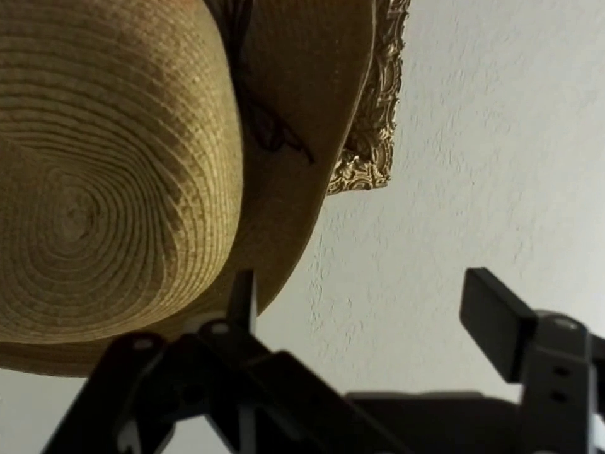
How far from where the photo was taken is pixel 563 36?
650mm

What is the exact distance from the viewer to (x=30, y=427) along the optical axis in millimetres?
331

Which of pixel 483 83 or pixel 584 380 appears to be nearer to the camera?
pixel 584 380

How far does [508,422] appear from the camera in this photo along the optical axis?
8.9 centimetres

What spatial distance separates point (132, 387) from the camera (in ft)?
0.307

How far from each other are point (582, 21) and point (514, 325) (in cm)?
70.4

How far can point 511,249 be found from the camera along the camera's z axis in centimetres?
72.6

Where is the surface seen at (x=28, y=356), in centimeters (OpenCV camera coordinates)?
(-13.3, 6.3, 21.7)

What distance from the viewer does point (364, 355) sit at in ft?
1.889

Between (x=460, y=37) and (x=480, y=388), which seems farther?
(x=480, y=388)

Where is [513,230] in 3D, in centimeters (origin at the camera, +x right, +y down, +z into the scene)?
(31.6, 0.5, 71.3)

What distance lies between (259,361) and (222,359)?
0.012 meters

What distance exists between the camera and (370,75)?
364 mm

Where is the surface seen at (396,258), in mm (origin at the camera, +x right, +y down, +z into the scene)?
(112, 38, 563)

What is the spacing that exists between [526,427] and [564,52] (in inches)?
28.48

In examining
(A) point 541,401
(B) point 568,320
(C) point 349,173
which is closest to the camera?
(A) point 541,401

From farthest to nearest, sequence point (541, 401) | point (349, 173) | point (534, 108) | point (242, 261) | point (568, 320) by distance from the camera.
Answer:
point (534, 108) → point (349, 173) → point (242, 261) → point (568, 320) → point (541, 401)

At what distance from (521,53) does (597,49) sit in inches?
7.81

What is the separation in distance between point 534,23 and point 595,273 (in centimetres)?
56.0

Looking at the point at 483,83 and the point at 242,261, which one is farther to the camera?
the point at 483,83

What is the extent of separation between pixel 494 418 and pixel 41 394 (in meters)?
0.342

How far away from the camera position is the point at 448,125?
1.815 ft

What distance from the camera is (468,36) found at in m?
0.532
